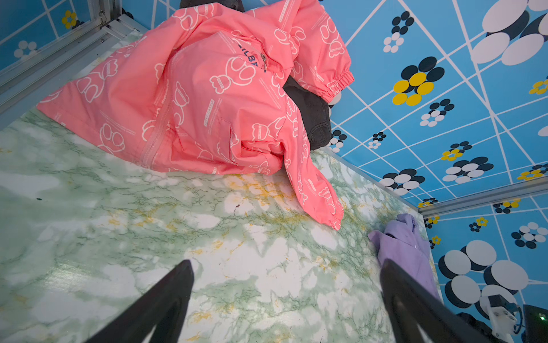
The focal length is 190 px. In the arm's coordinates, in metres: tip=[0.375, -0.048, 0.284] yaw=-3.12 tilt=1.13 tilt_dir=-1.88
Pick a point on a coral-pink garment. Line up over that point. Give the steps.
Coral-pink garment: pixel (183, 104)
Where the gripper would land: (179, 283)
Offset right in the picture ≈ -0.068 m, after correcting for the viewing angle (in raw pixels, the point is right of the landing spot)
Offset up in the picture ≈ 0.219 m
Picture right, in the arm's axes = (cos(yaw), sin(yaw)) = (cos(-3.12), sin(-3.12)) = (-1.000, -0.022)
Picture up, in the arm's axes = (-sin(yaw), cos(yaw)) = (0.022, -1.000)
Move = offset right × picture right + offset up × picture up = -0.068 × (-1.000, -0.022) + 0.219 × (0.022, -1.000) = (0.073, -0.218) m
New position = tip + move = (0.375, -0.048) + (0.073, -0.218) = (0.448, -0.266) m
Length of the move = √(0.073² + (-0.218)²) = 0.230 m
Already lined up (within 0.02 m)? 0.230 ≥ 0.02, so no
